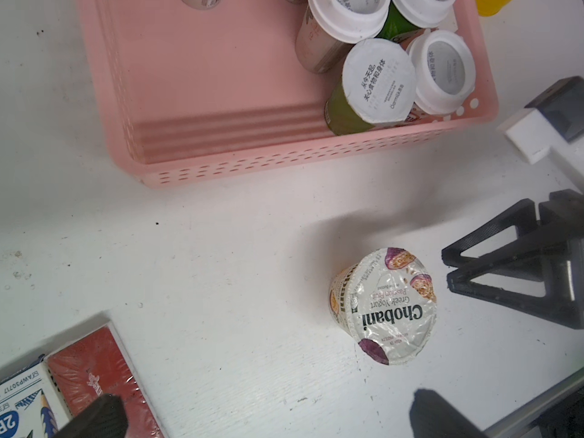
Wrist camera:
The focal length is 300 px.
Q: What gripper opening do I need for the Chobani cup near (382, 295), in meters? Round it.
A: roughly 0.08 m
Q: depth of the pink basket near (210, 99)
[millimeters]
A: roughly 289 mm
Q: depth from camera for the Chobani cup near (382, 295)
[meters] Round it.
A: roughly 0.24 m
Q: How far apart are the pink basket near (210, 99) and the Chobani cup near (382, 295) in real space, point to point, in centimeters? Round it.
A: roughly 23 cm
